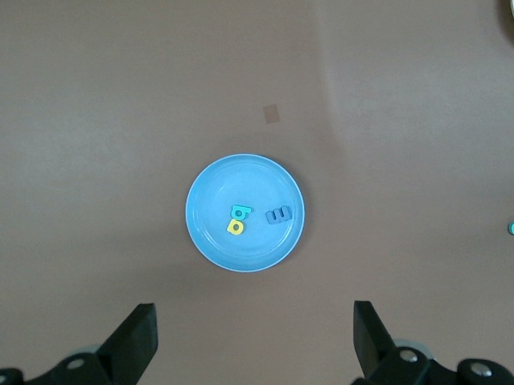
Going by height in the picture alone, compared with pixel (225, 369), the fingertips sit higher.
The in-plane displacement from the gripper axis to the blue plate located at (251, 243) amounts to 1.4 in left and 3.1 in down.
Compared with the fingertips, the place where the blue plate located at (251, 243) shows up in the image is higher.
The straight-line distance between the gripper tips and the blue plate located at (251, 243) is 16.2 in.
